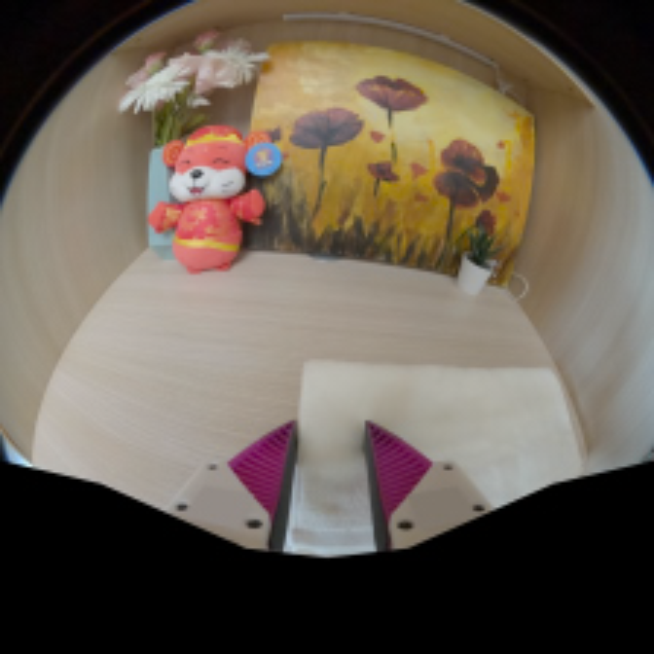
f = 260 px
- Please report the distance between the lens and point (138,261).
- 36.8 centimeters
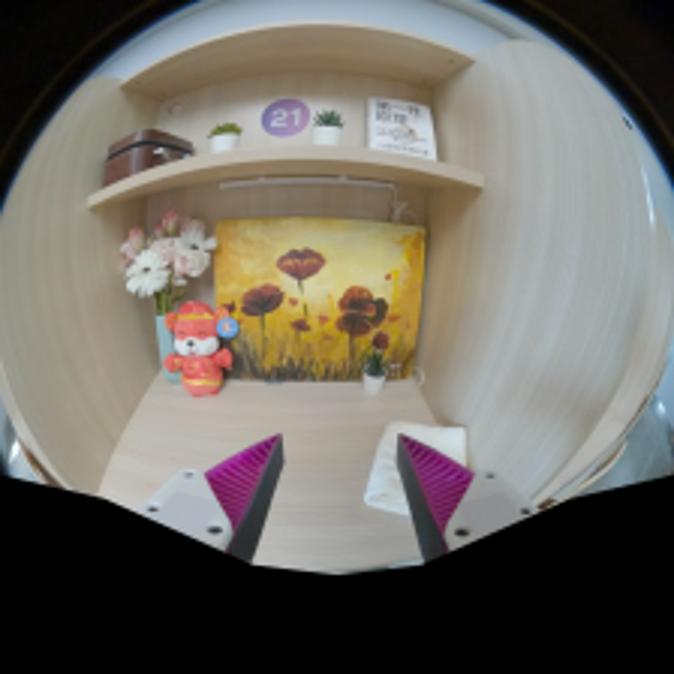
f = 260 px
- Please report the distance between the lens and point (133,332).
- 51.9 centimeters
